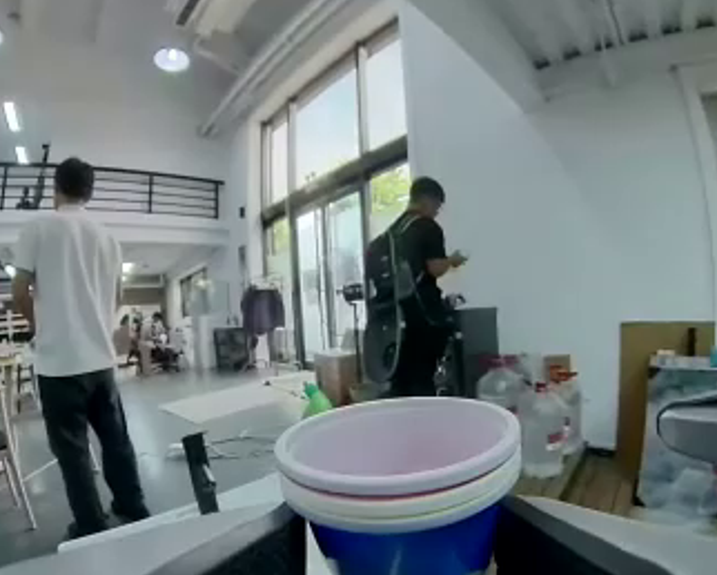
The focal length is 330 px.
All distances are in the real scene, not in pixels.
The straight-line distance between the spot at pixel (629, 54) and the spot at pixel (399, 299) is 2.31m.
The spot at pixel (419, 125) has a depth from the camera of 3.05m.
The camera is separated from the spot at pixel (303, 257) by 5.01m.
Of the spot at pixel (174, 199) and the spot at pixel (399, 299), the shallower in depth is the spot at pixel (399, 299).
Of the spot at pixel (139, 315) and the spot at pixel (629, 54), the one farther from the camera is the spot at pixel (139, 315).
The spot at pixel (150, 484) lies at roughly 1.62m from the camera.
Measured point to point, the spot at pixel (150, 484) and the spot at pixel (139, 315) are 5.14m apart.
